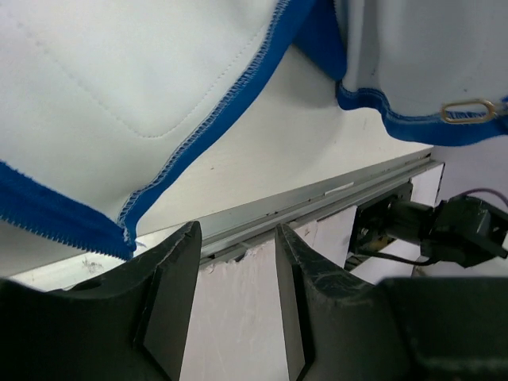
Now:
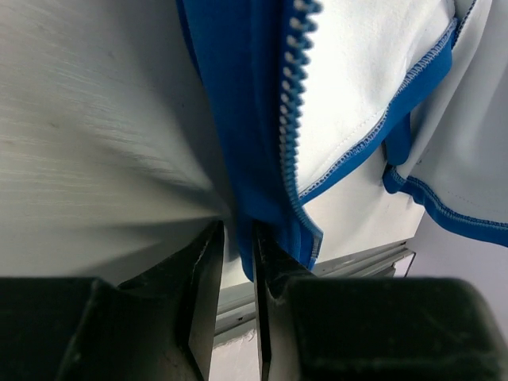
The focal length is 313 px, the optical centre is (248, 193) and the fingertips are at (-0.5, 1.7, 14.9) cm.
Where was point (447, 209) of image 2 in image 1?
[393, 113]
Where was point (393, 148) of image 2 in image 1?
[325, 63]
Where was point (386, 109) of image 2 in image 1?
[265, 31]
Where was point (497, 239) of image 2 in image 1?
[432, 136]
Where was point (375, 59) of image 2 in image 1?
out of view
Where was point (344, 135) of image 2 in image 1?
[219, 70]
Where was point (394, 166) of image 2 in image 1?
[340, 81]
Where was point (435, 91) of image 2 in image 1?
out of view
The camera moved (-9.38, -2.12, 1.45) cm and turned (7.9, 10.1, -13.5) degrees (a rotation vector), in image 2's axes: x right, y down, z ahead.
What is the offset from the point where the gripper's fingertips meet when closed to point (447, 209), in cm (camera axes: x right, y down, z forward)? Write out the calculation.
Match in image 1: (393, 113)
Lens distortion: small
With the camera's turn undone = (393, 113) rotated by (-7.9, -10.1, 13.5) degrees = (337, 188)
Shift in x = 337 - 447 = -110 px
Pixels from centre = 337 - 248 = 89 px
Depth = (focal length * move right - pixels from centre * move ahead) / shift = (313 * (-9.38) - 89 * 1.45) / (-110) = (-2935.94 - 129.05) / (-110) = -3064.99 / (-110) = 27.9 cm
Right of the camera ~ 18.0 cm
Down from the camera ~ 1.4 cm
From the fingertips = (right, down, depth) - fingertips = (18.0, 1.4, 27.9) - (-0.5, 1.7, 14.9) = (18.5, -0.3, 13.0) cm
Between the fingers? no
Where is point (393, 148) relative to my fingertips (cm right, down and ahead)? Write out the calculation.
Match in image 1: (325, 63)
Lens distortion: small
With the camera's turn undone = (325, 63) rotated by (-7.9, -10.1, 13.5) degrees = (288, 128)
Shift in x = 288 - 393 = -105 px
Pixels from centre = 288 - 248 = 40 px
Depth = (focal length * move right - pixels from centre * move ahead) / shift = (313 * (-9.38) - 40 * 1.45) / (-105) = (-2935.94 - 58) / (-105) = -2993.94 / (-105) = 28.5 cm
Right of the camera ~ 13.4 cm
Down from the camera ~ -4.2 cm
From the fingertips = (right, down, depth) - fingertips = (13.4, -4.2, 28.5) - (-0.5, 1.7, 14.9) = (13.9, -5.9, 13.6) cm
Between the fingers? no
